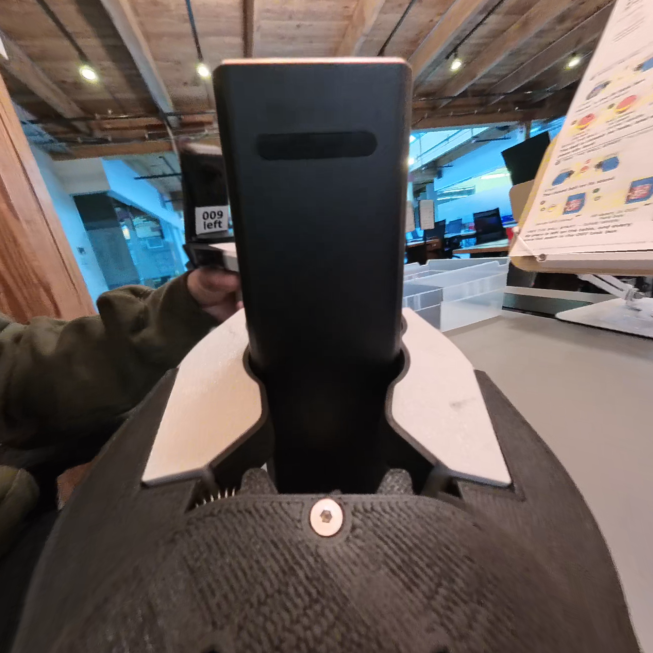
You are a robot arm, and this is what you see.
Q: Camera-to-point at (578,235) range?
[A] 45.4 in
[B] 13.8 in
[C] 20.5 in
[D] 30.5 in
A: B
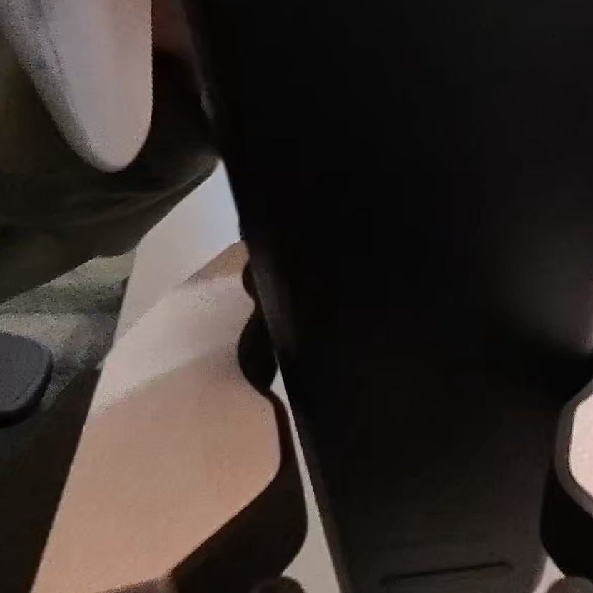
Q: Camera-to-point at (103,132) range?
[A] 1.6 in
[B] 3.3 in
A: B
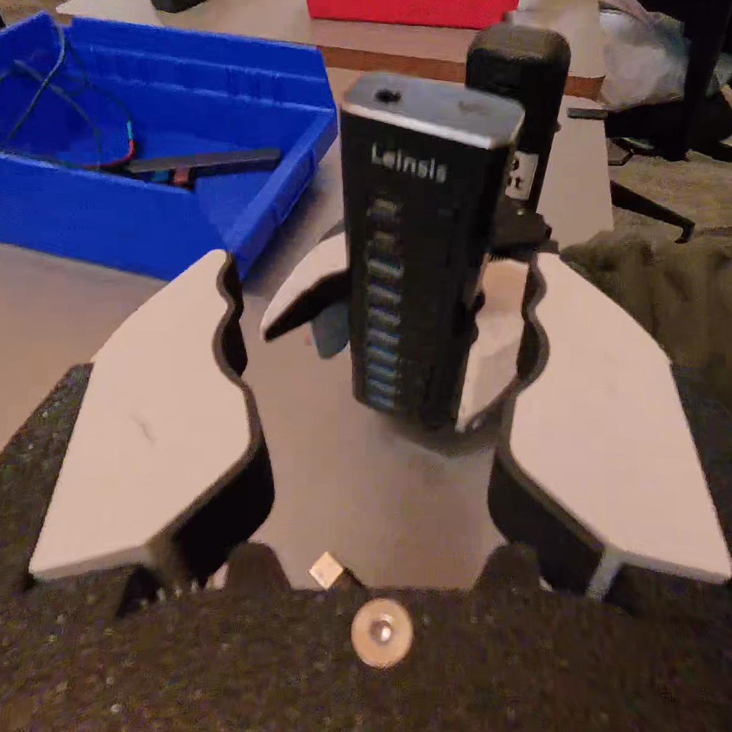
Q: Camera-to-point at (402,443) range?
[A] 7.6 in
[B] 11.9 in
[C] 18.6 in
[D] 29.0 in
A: B
